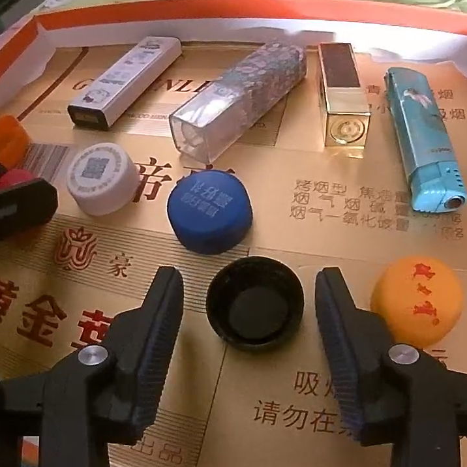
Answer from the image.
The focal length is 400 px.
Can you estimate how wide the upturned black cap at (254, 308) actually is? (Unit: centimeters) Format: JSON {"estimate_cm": 3.0}
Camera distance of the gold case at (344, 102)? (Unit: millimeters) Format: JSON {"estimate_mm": 162}
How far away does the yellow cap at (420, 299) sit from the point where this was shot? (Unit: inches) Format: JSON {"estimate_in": 4.3}
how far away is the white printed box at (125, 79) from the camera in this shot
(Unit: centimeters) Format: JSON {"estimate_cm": 19.7}
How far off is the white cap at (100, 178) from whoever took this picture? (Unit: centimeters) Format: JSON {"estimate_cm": 15.0}
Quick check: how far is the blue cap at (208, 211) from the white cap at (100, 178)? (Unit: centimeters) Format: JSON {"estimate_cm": 4.9}
